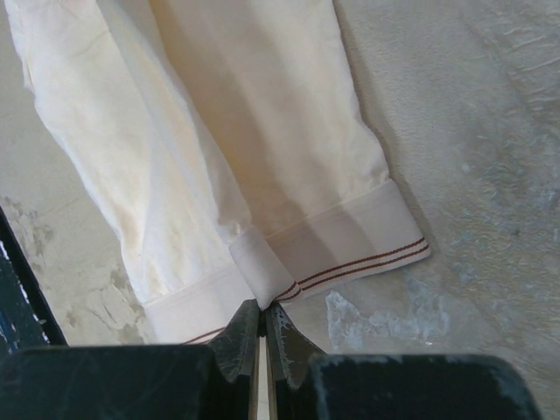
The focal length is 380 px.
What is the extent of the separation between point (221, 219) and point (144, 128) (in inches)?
3.00

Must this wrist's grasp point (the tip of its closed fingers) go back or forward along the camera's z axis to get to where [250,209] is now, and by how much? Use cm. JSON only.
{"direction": "forward", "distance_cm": 4.1}

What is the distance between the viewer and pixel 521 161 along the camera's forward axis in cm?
14.0

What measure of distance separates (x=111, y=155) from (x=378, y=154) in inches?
6.13

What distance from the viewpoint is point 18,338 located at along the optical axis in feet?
1.156

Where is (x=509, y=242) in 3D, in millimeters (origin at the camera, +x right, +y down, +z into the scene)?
(87, 12, 145)

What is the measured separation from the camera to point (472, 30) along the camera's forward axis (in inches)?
5.53

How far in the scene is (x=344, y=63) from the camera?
16.3 cm

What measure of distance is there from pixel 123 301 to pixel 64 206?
8.8cm

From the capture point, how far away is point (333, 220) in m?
0.177

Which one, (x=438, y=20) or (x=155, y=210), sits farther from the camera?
(x=155, y=210)

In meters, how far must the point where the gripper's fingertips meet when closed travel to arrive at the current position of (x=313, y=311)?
0.054

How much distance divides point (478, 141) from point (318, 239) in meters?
0.078

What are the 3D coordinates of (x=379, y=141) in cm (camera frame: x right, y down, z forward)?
(4.2, -2.9, 16.2)

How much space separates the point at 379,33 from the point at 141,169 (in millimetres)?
140

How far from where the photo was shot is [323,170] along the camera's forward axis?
0.175 meters

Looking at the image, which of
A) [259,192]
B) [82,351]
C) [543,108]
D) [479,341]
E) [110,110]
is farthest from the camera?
[110,110]

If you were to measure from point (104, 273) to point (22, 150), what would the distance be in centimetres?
12.8

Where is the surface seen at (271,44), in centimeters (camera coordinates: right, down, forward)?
(-0.4, -7.5, 17.3)

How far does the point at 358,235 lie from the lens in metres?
0.172

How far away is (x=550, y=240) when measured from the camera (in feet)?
0.456

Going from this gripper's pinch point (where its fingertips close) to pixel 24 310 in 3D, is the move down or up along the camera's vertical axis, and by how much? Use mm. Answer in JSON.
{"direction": "down", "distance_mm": 54}

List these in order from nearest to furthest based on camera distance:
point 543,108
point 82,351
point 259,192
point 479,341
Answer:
point 82,351 → point 543,108 → point 479,341 → point 259,192

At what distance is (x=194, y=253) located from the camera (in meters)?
0.194

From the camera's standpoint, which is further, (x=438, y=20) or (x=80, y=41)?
(x=80, y=41)

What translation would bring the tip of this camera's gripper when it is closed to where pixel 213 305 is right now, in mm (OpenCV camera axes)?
(-28, 12, 51)

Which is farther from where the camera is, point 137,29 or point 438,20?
point 137,29
